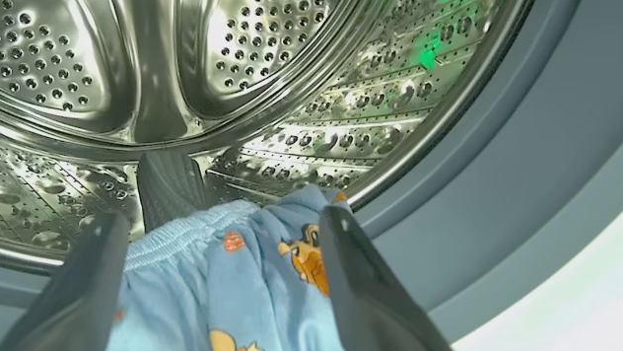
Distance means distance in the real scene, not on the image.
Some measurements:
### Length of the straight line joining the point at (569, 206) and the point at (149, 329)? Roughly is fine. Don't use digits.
fifteen centimetres

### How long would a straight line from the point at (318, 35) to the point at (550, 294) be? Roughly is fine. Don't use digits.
thirty-six centimetres

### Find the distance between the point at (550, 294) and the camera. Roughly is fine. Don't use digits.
twenty-one centimetres

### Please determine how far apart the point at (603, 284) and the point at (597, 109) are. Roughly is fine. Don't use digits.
eight centimetres

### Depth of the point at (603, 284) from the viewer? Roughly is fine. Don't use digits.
twenty-one centimetres

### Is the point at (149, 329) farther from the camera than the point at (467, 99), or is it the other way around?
the point at (467, 99)

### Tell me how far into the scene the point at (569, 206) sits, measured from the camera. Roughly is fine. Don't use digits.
eighteen centimetres

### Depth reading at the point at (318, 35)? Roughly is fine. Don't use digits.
fifty centimetres

